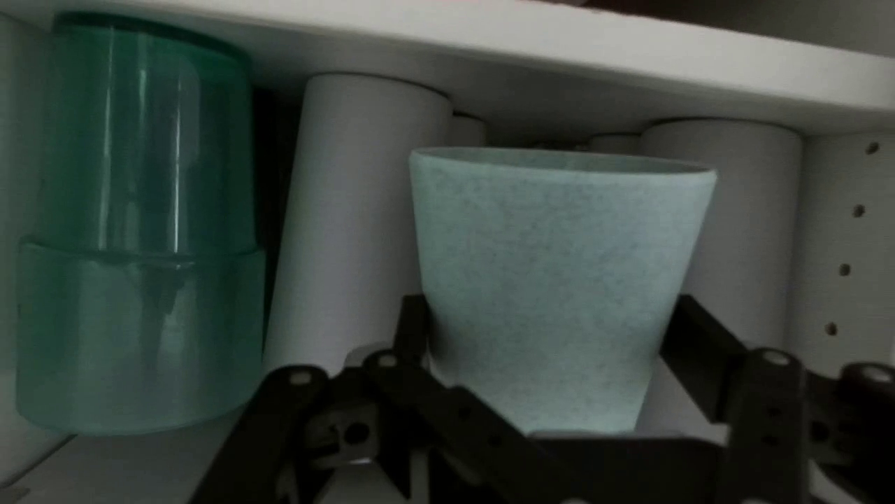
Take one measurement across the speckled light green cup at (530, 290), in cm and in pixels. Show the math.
True size ≈ 6.9 cm
Edges: (423, 287), (676, 296)
Size in pixels = √((676 - 423)² + (296 - 287)²) = 253 px
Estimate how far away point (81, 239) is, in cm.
17.8
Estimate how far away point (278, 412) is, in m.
0.100
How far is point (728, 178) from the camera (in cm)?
21.8
